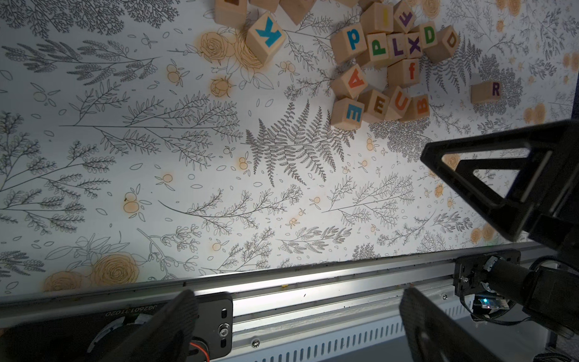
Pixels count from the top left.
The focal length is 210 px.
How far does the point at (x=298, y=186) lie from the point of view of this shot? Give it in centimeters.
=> 27.8
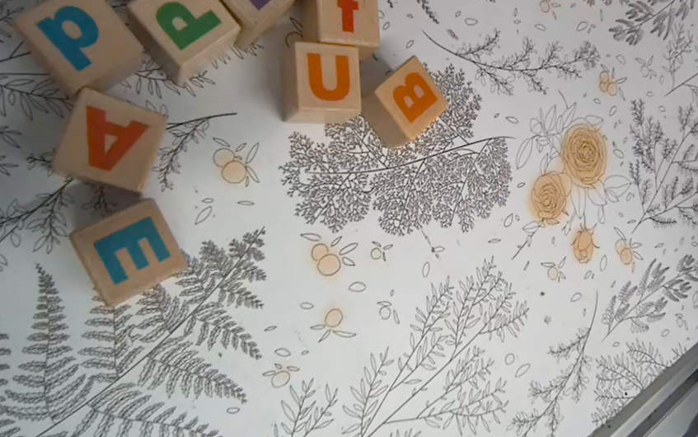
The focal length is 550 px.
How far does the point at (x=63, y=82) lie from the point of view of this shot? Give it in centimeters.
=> 22.9
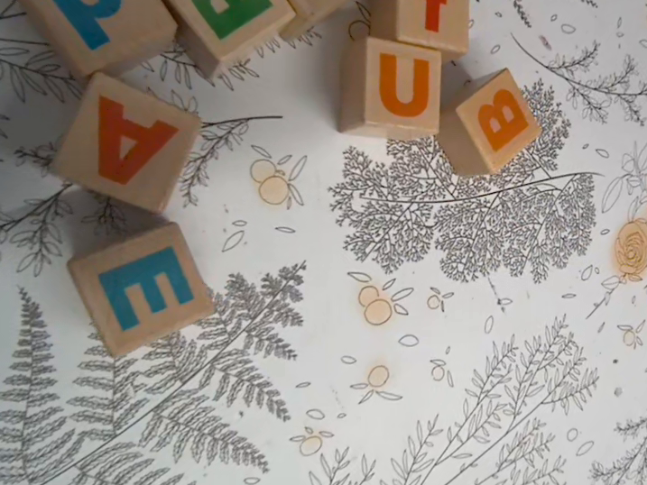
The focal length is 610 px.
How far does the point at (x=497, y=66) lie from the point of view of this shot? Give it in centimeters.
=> 26.2
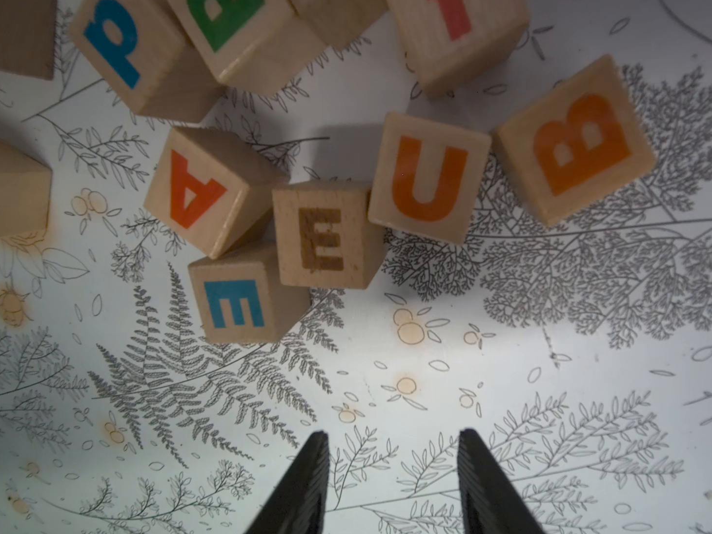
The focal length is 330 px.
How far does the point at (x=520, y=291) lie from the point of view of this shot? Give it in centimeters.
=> 12.0
